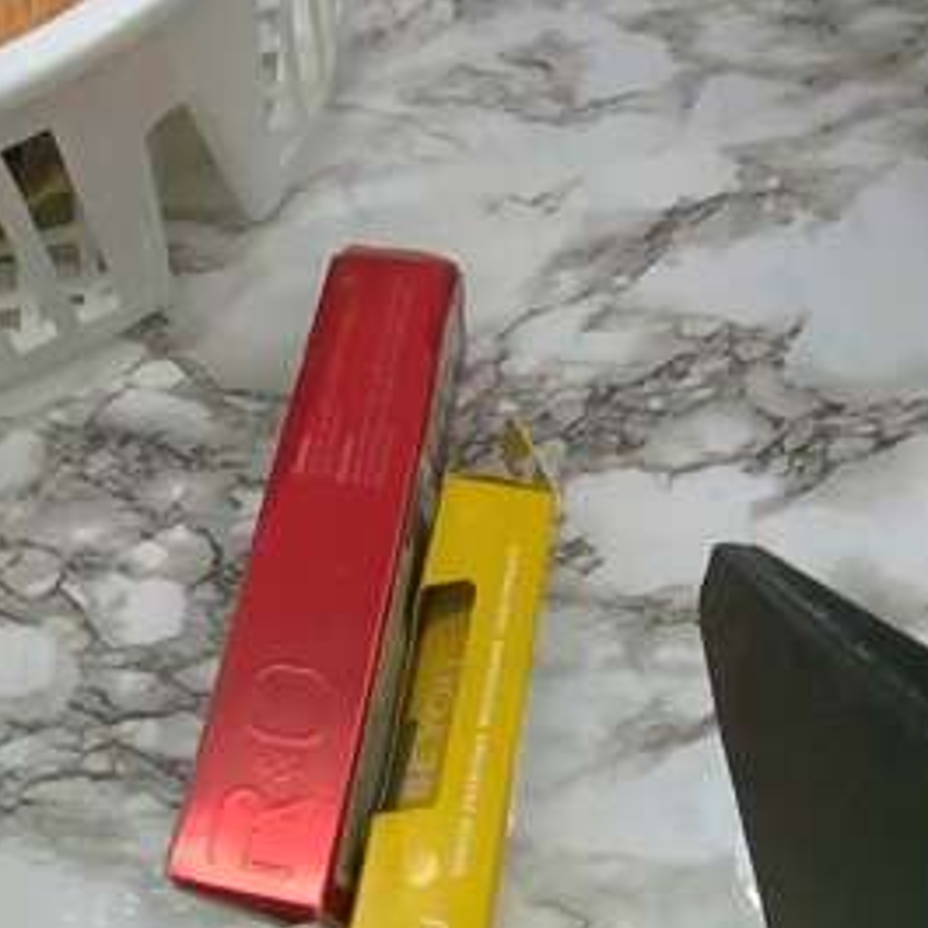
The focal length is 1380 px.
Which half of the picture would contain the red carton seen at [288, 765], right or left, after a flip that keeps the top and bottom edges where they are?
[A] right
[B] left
[A]
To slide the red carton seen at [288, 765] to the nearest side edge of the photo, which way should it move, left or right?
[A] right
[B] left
[B]
